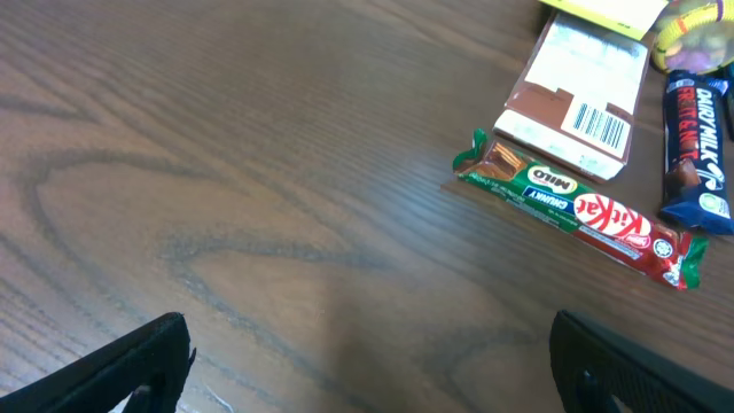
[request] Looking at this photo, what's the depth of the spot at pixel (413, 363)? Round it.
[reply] ~7 in
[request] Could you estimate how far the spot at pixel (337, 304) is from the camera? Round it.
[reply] ~7 in
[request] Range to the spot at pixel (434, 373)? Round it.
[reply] ~7 in
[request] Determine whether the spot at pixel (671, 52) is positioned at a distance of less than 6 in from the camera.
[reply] No
